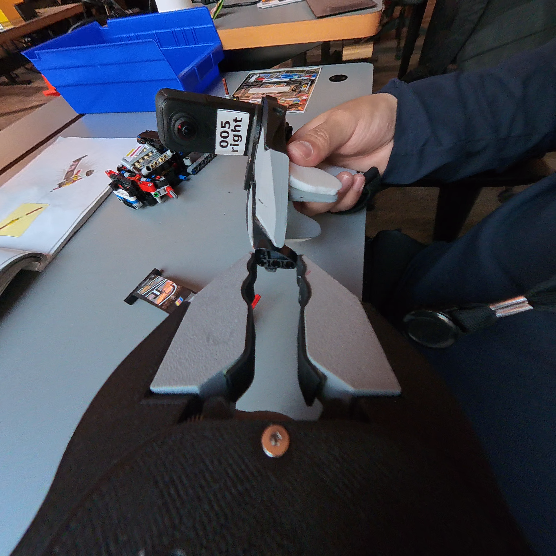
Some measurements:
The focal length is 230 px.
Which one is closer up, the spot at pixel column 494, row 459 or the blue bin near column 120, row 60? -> the spot at pixel column 494, row 459
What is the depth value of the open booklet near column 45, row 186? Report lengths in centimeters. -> 34.0 centimeters
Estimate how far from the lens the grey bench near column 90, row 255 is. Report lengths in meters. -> 0.257 meters
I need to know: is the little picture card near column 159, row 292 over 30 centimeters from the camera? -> no
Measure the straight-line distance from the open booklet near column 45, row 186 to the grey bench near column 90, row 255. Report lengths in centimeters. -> 19.1 centimeters
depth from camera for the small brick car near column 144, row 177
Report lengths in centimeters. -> 28.7 centimeters
